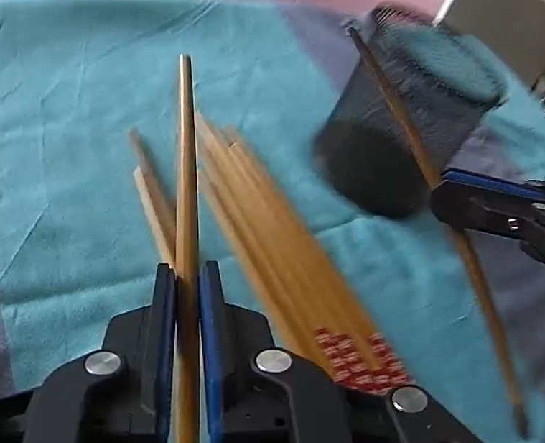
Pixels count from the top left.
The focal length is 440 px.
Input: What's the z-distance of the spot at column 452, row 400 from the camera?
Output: approximately 204 mm
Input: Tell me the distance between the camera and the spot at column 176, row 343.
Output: approximately 119 mm
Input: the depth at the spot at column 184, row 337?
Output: approximately 119 mm
